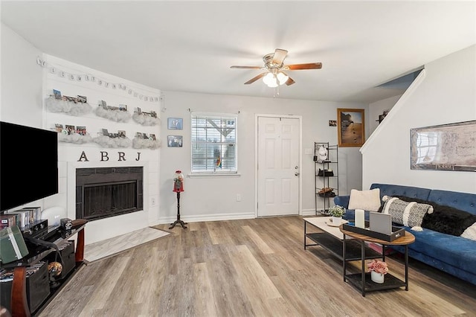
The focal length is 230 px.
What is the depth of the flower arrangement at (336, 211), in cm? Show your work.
Edge pixels: (328, 211), (345, 211)
Real size ~ 21.2 cm
Size in the image = 345 - 328 = 17 px
Distance from the camera = focal length * real size / size in the image = 230 * 21.2 / 17 = 286.8 cm
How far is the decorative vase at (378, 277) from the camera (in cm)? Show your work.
Edge pixels: (370, 277), (384, 277)
Real size ~ 13.2 cm
Size in the image = 384 - 370 = 14 px
Distance from the camera = focal length * real size / size in the image = 230 * 13.2 / 14 = 216.9 cm
